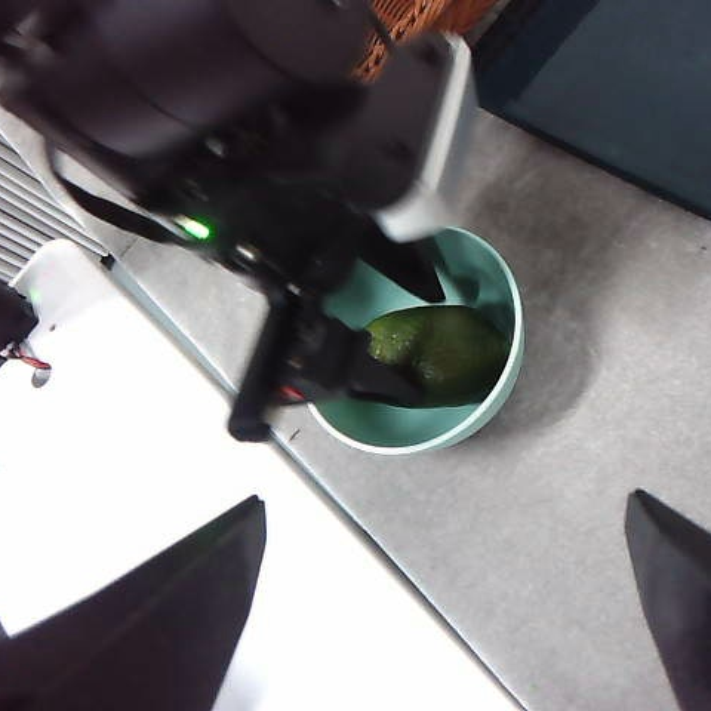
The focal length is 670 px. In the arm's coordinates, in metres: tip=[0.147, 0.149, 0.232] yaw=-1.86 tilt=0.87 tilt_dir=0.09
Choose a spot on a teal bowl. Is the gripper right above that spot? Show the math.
Teal bowl: at (474, 274)
Going straight down, the gripper lands at: (628, 597)
Gap right in the picture ≈ -0.057 m
Gap up in the picture ≈ 0.157 m
Picture right, in the arm's axes = (cos(yaw), sin(yaw)) = (cos(-1.86), sin(-1.86)) = (-0.285, -0.958)
Picture up, in the arm's axes = (-sin(yaw), cos(yaw)) = (0.958, -0.285)
Move = gap right · picture right + gap up · picture up = -0.057 · (-0.285, -0.958) + 0.157 · (0.958, -0.285) = (0.167, 0.010) m
New position = tip + move = (0.147, 0.149) + (0.167, 0.010) = (0.314, 0.159) m
Distance to move = √(0.167² + 0.010²) = 0.167 m
Lined up (within 0.02 m)? 0.167 ≥ 0.02, so no
